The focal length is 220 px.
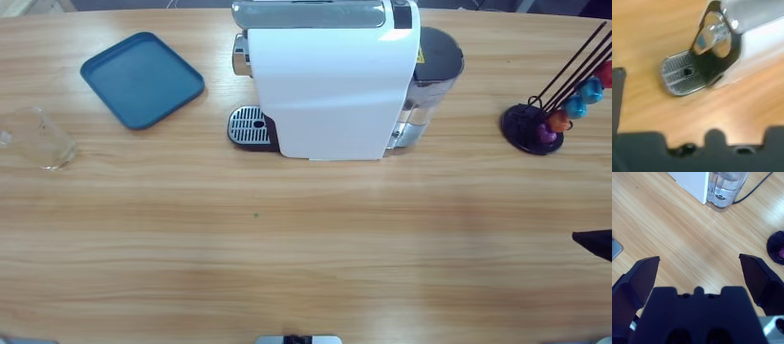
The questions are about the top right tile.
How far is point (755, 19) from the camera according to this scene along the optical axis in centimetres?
28.3

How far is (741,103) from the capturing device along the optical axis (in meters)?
0.49

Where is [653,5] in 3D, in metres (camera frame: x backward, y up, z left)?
(-0.496, 0.176, 0.098)

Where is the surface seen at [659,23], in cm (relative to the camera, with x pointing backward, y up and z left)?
(-48.9, 13.6, 8.4)

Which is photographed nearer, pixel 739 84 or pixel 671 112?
pixel 671 112

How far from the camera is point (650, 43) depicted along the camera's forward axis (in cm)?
47.2

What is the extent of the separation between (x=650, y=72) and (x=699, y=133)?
0.16 m

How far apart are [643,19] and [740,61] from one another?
26.8 centimetres

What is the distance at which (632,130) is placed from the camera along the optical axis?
419 millimetres

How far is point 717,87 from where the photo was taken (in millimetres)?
462

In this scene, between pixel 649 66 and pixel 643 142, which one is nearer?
pixel 643 142

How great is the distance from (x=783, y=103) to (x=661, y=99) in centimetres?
28.6

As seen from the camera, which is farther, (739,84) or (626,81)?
(739,84)

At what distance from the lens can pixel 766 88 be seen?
0.52m

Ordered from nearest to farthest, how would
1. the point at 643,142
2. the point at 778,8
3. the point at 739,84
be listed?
1. the point at 643,142
2. the point at 778,8
3. the point at 739,84

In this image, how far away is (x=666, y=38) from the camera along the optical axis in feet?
1.59

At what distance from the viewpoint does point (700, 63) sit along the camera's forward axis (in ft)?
1.40

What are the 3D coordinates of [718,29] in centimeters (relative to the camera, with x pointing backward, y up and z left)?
(-30.5, 7.8, -2.7)

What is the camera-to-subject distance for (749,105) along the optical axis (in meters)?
0.50

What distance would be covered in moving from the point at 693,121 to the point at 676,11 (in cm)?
24.9

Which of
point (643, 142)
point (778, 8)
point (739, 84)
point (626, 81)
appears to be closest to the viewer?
point (643, 142)

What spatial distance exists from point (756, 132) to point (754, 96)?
0.266 feet

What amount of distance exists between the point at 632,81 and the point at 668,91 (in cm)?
7.3
